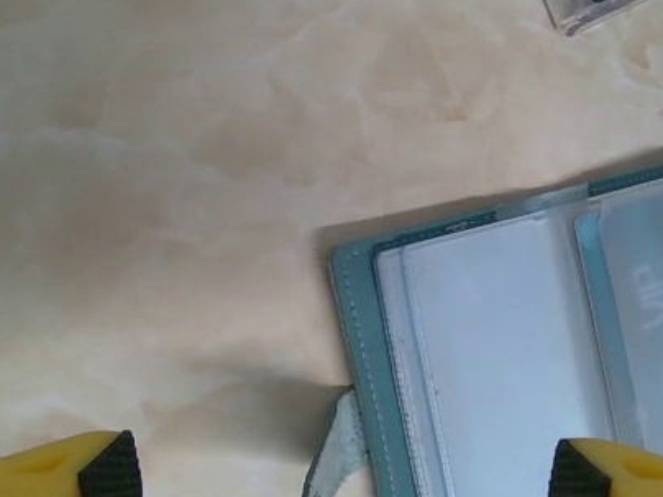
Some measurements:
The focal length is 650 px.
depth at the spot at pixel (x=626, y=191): 21.5 cm
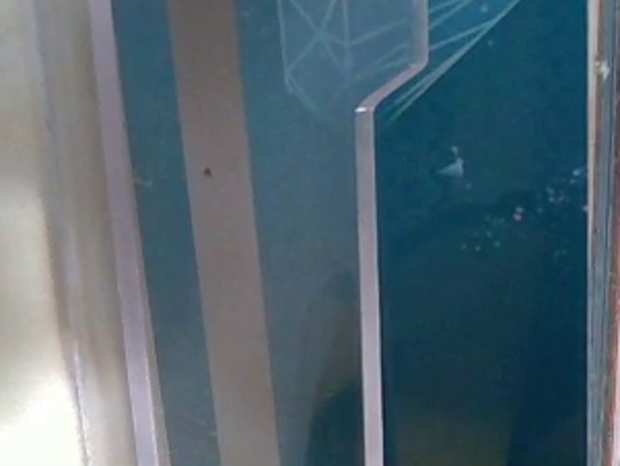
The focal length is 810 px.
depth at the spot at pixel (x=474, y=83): 8.0 cm
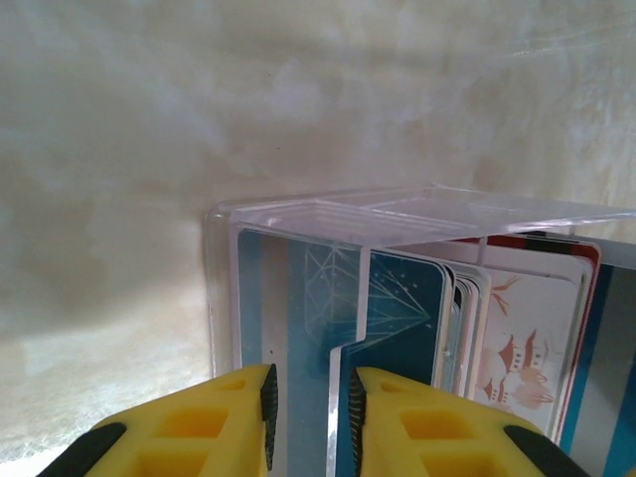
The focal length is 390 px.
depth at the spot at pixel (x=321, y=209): 12.5 cm
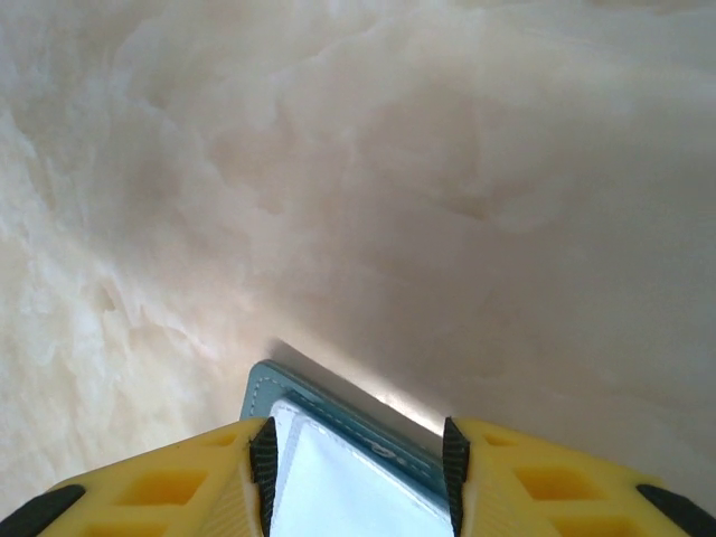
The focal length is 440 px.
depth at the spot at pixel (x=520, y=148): 8.8 cm
